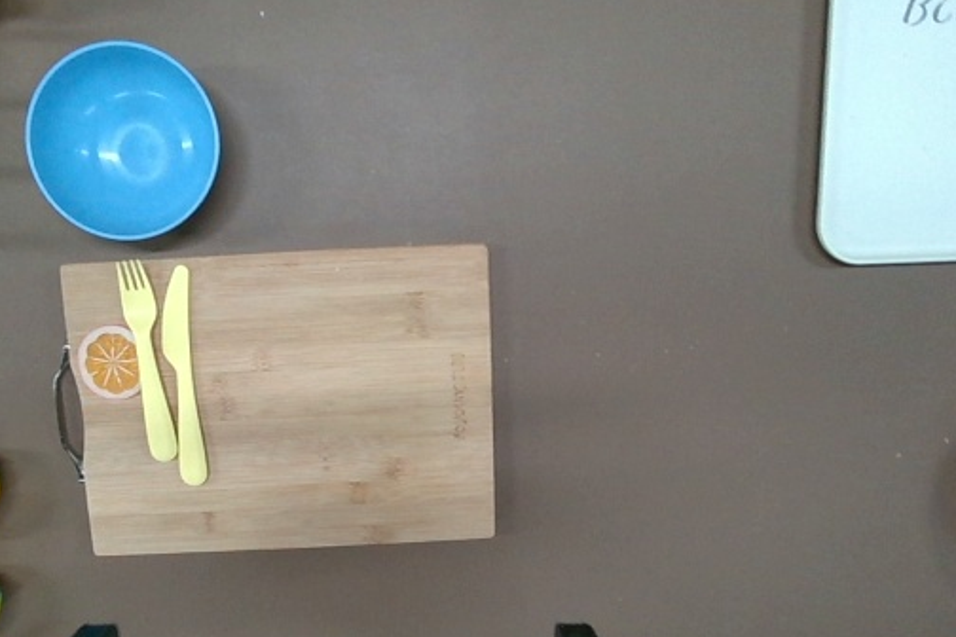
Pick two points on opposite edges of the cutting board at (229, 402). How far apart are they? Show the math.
Physical size ≈ 32.3 cm
Edge pixels: (81, 410), (491, 390)
Apparent size = √((491 − 81)² + (410 − 390)²) = 410 px
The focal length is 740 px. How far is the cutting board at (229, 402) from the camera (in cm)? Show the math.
Depth = focal length × physical size / apparent size = 740 × 32.3 / 410 = 58.3 cm
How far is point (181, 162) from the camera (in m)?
0.546
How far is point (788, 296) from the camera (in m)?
0.586
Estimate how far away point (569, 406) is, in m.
0.596
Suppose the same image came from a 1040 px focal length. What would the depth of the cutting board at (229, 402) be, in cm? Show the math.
Depth = focal length × physical size / apparent size = 1040 × 32.3 / 410 = 81.9 cm
